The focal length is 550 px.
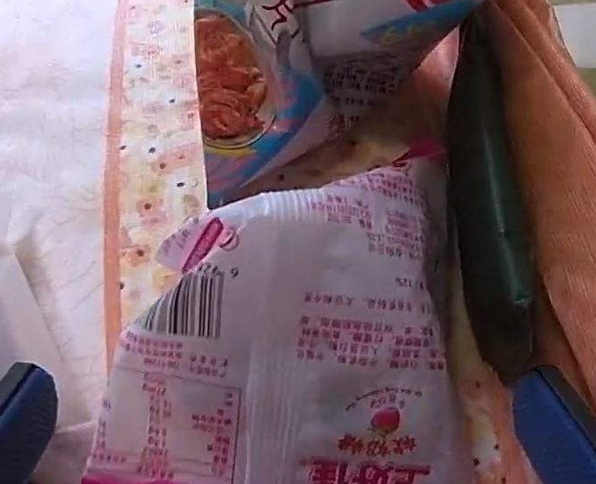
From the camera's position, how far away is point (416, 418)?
11.3cm

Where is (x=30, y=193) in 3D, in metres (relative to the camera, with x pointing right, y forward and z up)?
(-0.095, 0.178, 0.017)

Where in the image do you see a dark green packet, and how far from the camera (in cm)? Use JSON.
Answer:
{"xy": [493, 216], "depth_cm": 11.3}

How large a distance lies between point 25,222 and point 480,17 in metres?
0.158

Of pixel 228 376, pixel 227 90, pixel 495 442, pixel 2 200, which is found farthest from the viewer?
pixel 2 200

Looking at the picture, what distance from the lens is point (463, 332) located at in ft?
0.461

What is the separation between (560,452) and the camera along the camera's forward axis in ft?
0.286

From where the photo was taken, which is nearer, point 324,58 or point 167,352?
point 167,352

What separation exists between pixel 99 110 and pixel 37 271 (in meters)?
0.065

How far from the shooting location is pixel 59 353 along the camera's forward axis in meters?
0.152

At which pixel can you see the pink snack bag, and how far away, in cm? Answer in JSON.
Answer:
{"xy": [289, 376], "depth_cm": 10.9}

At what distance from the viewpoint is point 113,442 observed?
0.107 m

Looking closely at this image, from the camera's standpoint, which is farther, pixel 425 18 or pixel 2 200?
pixel 2 200

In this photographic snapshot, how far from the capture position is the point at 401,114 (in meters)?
0.170

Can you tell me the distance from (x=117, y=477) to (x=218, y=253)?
54 mm

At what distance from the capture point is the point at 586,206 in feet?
0.324

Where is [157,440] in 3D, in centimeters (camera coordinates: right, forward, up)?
(-2.9, 10.7, -4.2)

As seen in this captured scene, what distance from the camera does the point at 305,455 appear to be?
10.9 centimetres
